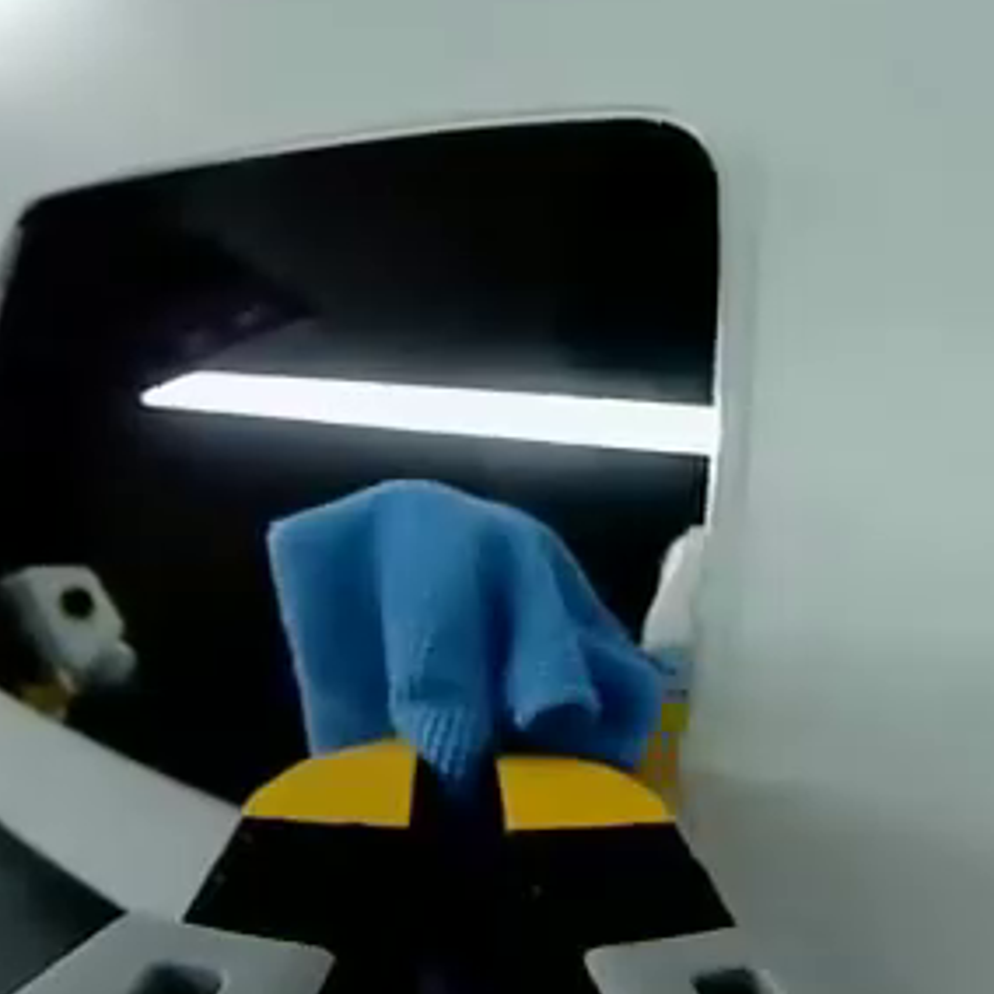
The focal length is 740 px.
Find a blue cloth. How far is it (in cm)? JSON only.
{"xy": [446, 624], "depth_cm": 10.6}
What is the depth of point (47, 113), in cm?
25.0
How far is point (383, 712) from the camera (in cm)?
11.1
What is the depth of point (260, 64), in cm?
20.0
